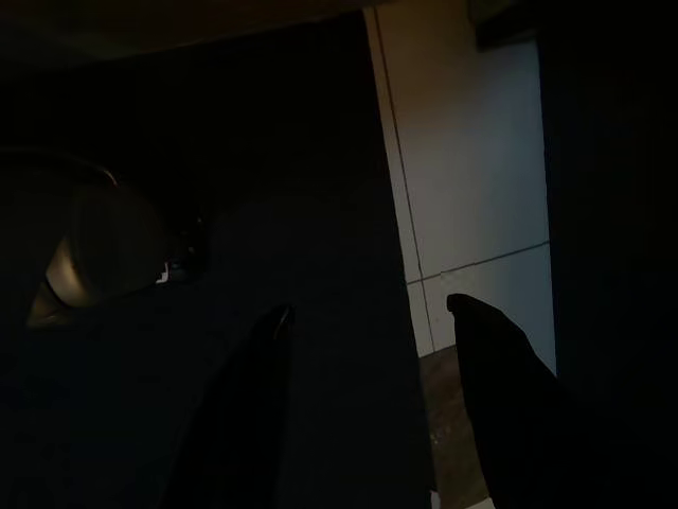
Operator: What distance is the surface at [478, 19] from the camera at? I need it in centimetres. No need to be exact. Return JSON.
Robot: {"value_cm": 61}
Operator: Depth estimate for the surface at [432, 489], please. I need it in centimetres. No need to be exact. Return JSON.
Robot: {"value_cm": 86}
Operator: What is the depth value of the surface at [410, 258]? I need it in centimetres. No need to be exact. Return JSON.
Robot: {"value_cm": 72}
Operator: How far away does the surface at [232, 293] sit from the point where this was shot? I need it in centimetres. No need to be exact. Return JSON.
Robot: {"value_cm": 65}
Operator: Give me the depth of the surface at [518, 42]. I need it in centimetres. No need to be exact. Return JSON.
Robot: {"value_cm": 67}
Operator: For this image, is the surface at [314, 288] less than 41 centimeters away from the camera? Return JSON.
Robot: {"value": false}
